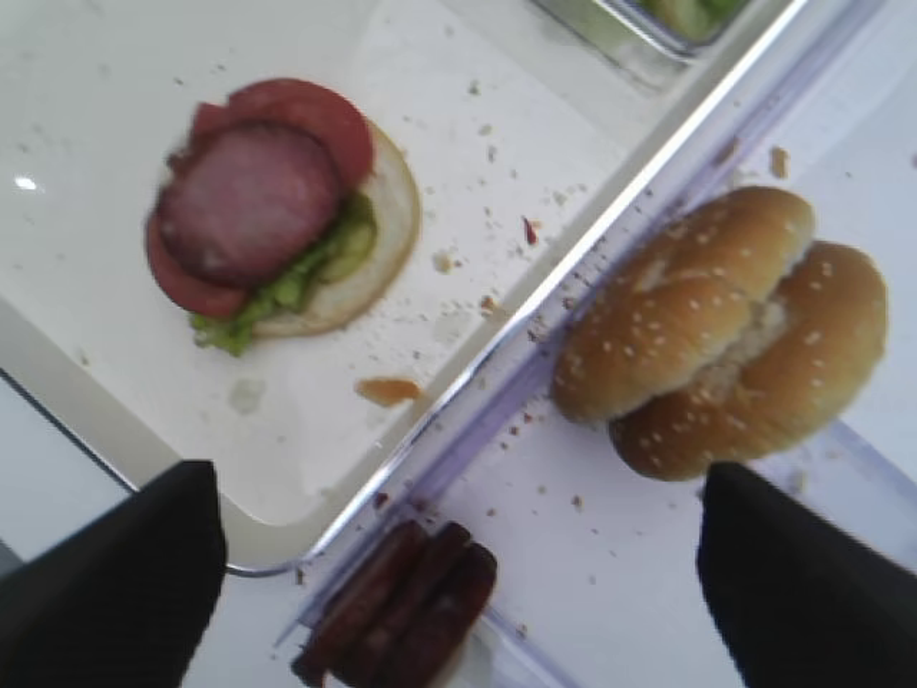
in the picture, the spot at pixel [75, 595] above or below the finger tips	below
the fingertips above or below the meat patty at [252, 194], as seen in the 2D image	below
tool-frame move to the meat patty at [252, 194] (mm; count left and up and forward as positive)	[65, 30, 123]
